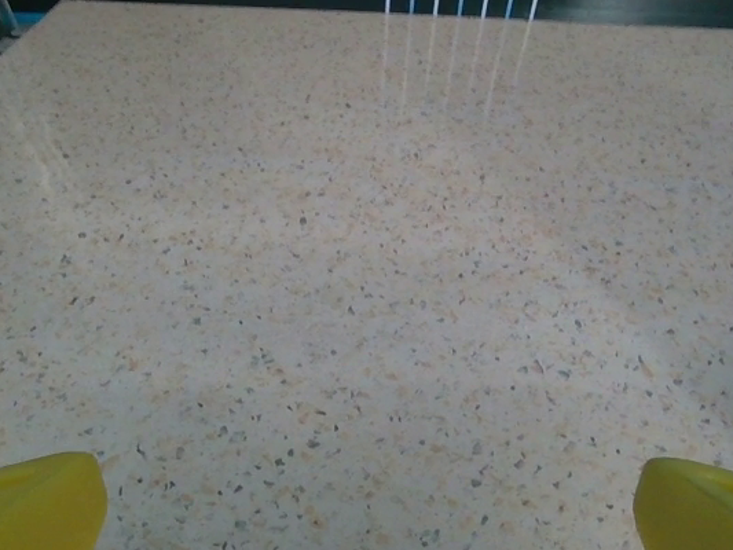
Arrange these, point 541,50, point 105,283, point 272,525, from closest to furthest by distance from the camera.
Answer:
point 272,525
point 105,283
point 541,50

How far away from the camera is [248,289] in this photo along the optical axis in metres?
0.22

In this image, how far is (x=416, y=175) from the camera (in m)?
0.27

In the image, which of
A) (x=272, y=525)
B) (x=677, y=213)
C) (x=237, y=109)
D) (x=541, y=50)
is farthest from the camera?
(x=541, y=50)

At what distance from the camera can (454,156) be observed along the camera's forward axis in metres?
0.29

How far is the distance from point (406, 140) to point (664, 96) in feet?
0.57

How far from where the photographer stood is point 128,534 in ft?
0.50

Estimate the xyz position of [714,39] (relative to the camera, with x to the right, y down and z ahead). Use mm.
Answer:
(258, -175, 400)

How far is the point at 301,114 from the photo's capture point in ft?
1.02

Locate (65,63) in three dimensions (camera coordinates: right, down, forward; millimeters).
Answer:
(-197, -138, 348)

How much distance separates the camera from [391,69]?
353mm

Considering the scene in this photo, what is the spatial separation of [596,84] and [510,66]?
0.06 m

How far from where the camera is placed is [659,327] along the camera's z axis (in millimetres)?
211

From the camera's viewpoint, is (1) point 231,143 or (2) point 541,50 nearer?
(1) point 231,143

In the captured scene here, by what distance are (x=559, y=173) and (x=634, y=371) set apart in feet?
0.40

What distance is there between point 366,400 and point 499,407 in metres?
0.05

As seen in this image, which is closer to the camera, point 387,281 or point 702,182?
point 387,281

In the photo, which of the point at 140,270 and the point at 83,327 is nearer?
the point at 83,327

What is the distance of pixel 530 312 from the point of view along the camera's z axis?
214 millimetres

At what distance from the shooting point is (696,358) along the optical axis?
0.20 m

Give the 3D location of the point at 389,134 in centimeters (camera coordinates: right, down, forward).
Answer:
(1.3, -7.8, 29.9)

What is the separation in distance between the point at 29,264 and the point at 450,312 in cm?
17.8

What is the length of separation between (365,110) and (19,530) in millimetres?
281
